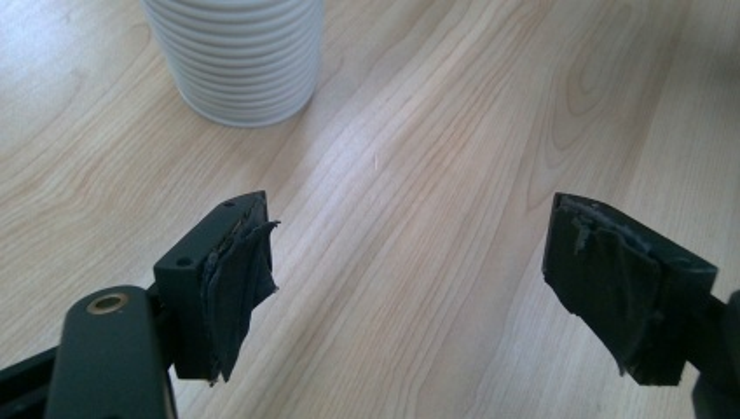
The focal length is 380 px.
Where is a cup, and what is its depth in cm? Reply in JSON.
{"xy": [239, 46], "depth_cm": 14.0}
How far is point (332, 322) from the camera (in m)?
0.159
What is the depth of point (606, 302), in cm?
7.9
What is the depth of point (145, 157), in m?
0.172
